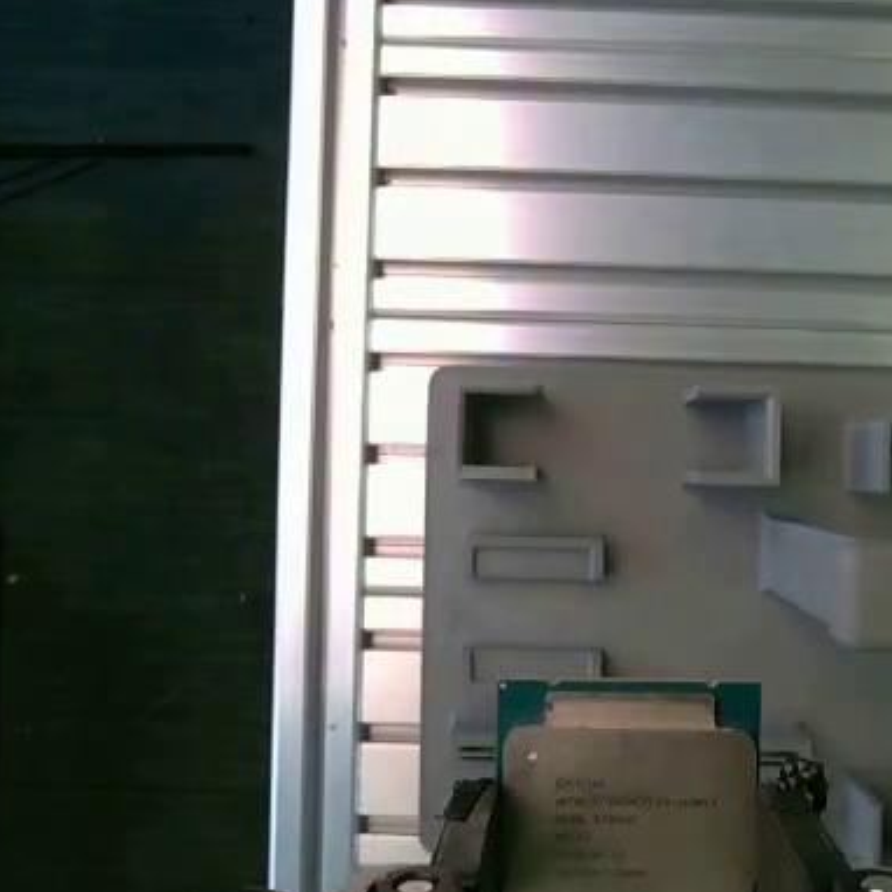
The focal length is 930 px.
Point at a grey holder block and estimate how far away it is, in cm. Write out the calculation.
Position in the image: (872, 591)
Edge pixels: (838, 643), (859, 537)
Size in pixels = √((859 - 838)² + (643 - 537)²) = 108 px
True size ≈ 3.0 cm
Depth = focal length × true size / size in pixels = 930 × 3.0 / 108 = 25.8 cm
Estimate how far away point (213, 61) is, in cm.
122.3
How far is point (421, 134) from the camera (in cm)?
39.8
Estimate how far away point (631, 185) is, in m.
0.40
